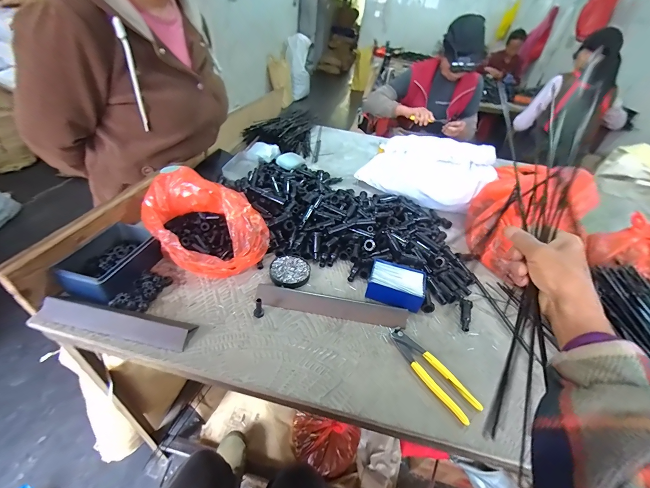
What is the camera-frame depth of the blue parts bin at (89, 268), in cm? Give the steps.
Opposite edges: (67, 292), (151, 235)
True size parallel to the image plane ≈ 19.1 cm
Apparent size = √((151 − 67)² + (292 − 235)²) = 102 px
Focal length ≈ 290 px
Depth = focal length × true size ÷ apparent size = 290 × 19.1 ÷ 102 = 54.3 cm
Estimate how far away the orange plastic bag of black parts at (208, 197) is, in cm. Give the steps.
Opposite edges: (143, 197), (263, 256)
True size parallel to the image plane ≈ 27.5 cm
Apparent size = √((263 − 143)² + (256 − 197)²) = 134 px
Depth = focal length × true size ÷ apparent size = 290 × 27.5 ÷ 134 = 59.5 cm
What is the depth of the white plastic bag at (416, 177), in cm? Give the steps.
Opposite edges: (370, 160), (493, 181)
True size parallel to the image plane ≈ 37.0 cm
Apparent size = √((493 − 370)² + (181 − 160)²) = 125 px
Depth = focal length × true size ÷ apparent size = 290 × 37.0 ÷ 125 = 85.8 cm
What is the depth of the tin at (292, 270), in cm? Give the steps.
Opposite edges: (268, 272), (310, 272)
True size parallel to the image plane ≈ 8.7 cm
Apparent size = 310 − 268 = 42 px
Depth = focal length × true size ÷ apparent size = 290 × 8.7 ÷ 42 = 60.1 cm
